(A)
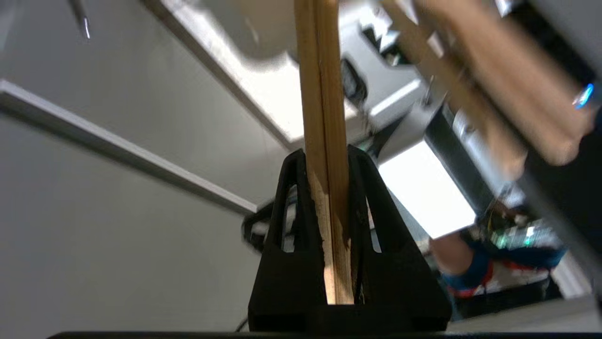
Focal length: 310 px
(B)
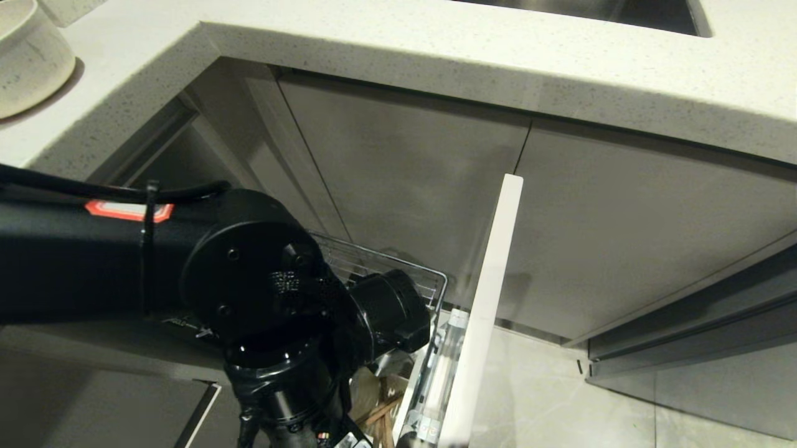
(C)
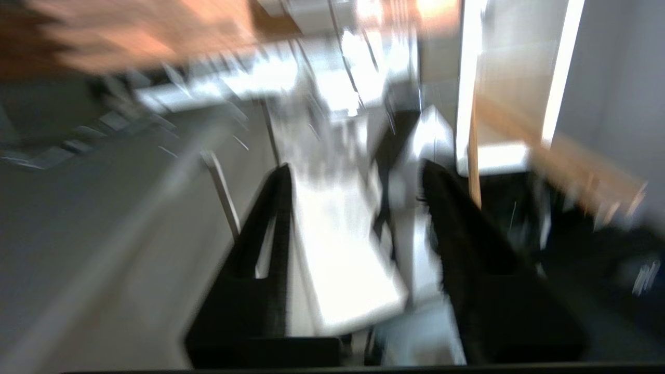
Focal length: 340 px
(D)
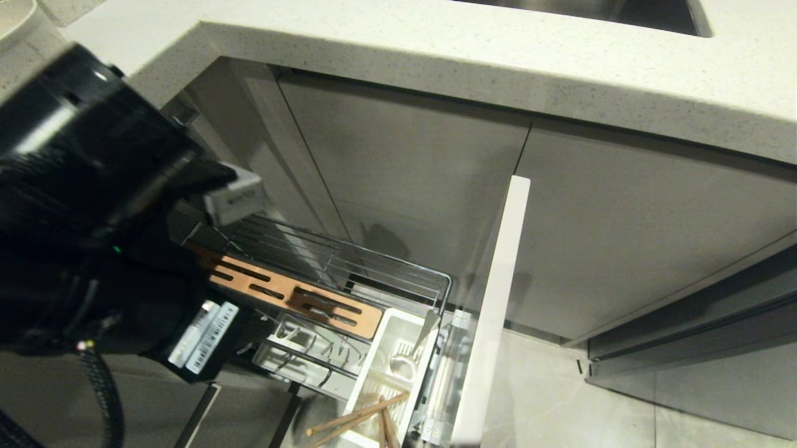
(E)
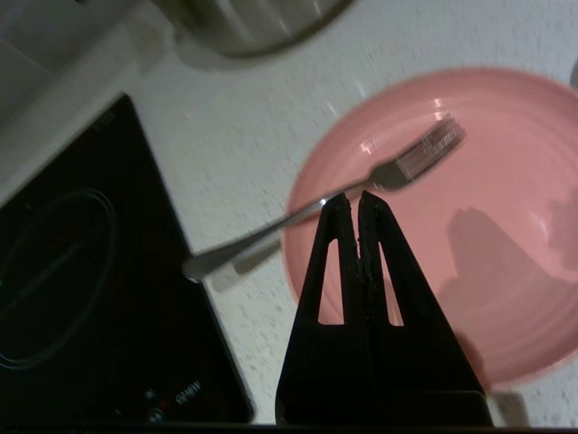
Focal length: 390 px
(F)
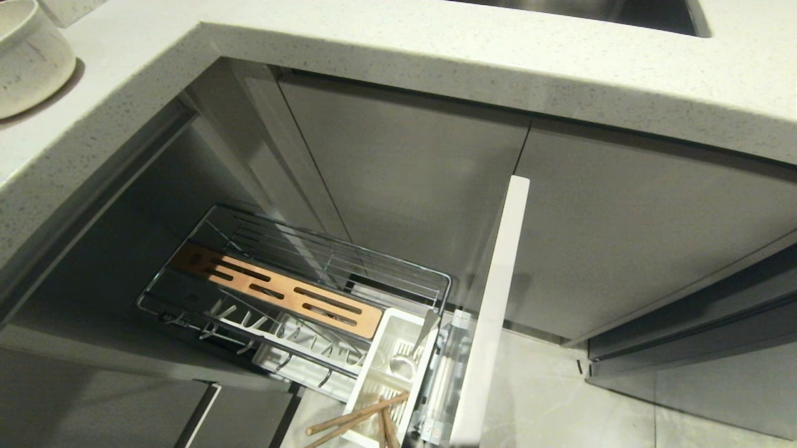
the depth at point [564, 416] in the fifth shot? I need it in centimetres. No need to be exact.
17
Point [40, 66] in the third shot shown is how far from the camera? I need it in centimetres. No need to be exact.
27
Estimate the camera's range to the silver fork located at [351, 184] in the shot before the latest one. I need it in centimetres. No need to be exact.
26
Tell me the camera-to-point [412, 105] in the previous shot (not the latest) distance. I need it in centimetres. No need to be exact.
25
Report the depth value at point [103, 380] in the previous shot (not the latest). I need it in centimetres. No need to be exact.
29
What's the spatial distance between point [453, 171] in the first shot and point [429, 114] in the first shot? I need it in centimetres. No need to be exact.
6
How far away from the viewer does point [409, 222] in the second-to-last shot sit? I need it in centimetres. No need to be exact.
23
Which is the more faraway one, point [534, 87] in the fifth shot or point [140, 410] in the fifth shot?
point [140, 410] in the fifth shot
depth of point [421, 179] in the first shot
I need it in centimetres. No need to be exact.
31
